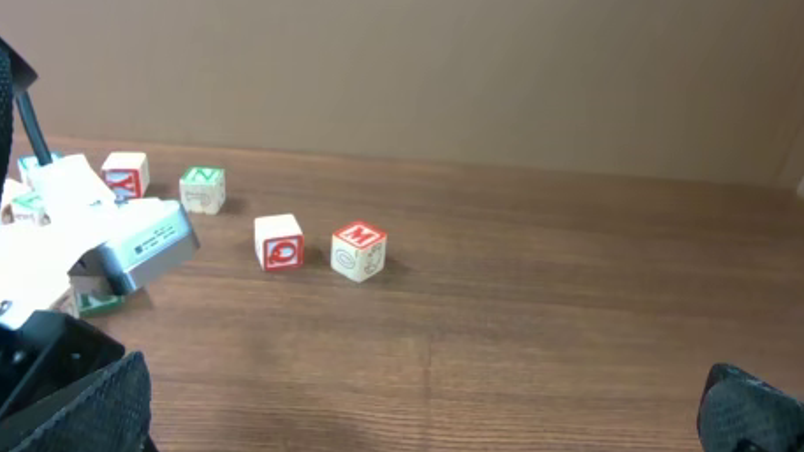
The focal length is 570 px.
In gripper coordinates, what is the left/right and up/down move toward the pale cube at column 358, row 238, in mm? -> 52 left and 144 down
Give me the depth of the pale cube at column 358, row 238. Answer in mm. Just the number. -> 425
